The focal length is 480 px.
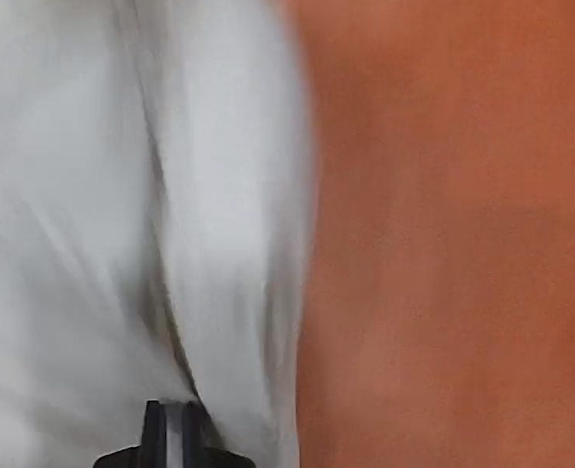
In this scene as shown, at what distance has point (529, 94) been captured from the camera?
220 millimetres

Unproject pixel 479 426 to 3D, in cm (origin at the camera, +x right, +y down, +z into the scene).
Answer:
(7.0, 6.3, 15.1)

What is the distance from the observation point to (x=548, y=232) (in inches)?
7.16

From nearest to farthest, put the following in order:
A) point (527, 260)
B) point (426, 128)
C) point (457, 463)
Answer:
point (457, 463) < point (527, 260) < point (426, 128)

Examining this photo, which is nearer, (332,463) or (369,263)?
(332,463)

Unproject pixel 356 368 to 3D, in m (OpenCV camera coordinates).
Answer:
(0.027, 0.048, 0.171)

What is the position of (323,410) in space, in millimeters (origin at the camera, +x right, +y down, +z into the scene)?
(15, 62, 166)

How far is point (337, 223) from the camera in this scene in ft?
0.675

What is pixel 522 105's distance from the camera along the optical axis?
21.7cm

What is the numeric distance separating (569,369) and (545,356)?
0.45 inches

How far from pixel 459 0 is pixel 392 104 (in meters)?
0.111

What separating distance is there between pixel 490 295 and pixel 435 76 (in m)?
0.121

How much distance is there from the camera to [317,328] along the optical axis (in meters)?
0.183

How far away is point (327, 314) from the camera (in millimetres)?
185

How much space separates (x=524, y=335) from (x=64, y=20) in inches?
8.20

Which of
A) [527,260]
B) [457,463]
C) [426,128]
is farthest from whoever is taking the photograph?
[426,128]

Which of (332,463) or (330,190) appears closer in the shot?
(332,463)

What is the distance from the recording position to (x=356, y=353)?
0.572 ft

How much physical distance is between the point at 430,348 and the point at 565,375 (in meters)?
0.055

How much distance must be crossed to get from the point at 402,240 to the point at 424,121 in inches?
2.61

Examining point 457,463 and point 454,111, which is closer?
point 457,463

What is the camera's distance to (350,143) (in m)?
0.226

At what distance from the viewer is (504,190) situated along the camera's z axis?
19.6 cm
